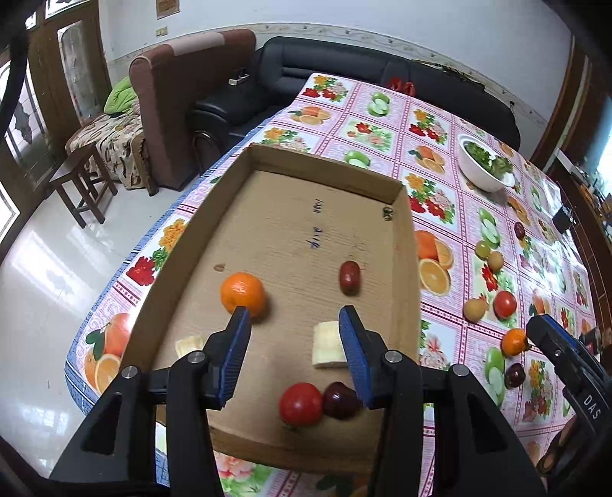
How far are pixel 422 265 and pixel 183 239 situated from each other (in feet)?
0.820

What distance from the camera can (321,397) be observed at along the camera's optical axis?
14.0cm

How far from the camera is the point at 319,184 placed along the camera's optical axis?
0.965ft

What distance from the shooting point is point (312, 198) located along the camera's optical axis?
0.276 meters

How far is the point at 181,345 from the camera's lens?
14.2 centimetres

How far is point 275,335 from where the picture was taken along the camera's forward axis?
0.183m

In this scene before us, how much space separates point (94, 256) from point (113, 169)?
684 millimetres

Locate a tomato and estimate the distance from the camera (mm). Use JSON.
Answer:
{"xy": [300, 403], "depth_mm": 130}

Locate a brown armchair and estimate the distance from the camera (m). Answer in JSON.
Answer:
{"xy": [173, 95], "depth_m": 0.915}

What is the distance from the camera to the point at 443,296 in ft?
0.718

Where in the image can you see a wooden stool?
(82, 184)

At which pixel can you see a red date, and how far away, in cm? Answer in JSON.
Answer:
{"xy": [348, 278], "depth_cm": 20.1}

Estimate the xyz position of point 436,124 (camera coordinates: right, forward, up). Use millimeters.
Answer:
(324, 410, 287)

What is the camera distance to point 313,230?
249mm

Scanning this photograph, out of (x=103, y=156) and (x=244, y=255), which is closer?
(x=244, y=255)

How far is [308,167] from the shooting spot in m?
0.282

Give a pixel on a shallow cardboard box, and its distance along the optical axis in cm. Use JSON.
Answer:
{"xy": [403, 237], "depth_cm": 23.3}

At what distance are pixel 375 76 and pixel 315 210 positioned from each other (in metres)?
1.352

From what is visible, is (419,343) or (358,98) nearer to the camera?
(419,343)

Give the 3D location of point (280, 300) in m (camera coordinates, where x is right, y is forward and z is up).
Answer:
(-0.012, 0.201, -0.043)

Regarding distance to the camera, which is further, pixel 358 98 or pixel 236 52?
pixel 236 52

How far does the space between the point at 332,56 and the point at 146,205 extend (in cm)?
152.6

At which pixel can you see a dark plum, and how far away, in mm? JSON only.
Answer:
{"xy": [341, 400], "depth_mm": 138}
